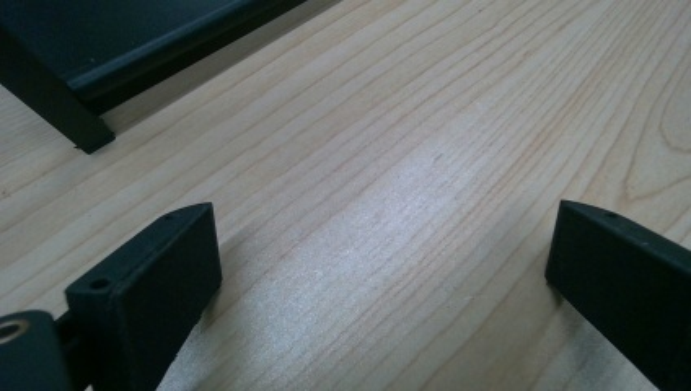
Query: what's the real distance the spot at (440, 186) to the rack at (77, 129)
Reply in plain English.
Result: Straight-line distance, the spot at (440, 186) to the rack at (77, 129): 1.9 inches.
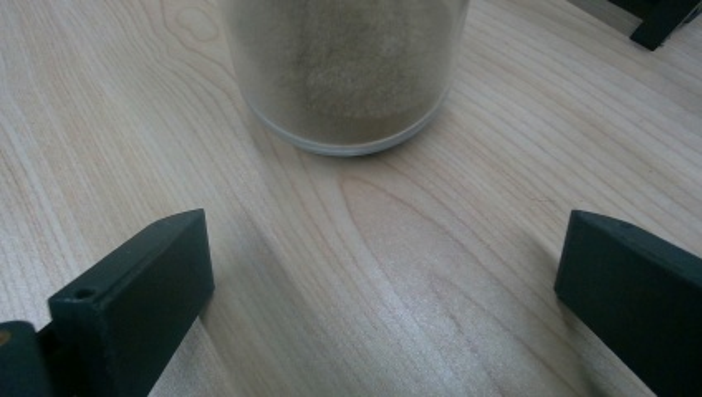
Query: what's the real distance the squat frosted jar at (343, 75) to the spot at (68, 209)
Reply in plain English.
Result: Straight-line distance, the squat frosted jar at (343, 75) to the spot at (68, 209): 3.1 inches.
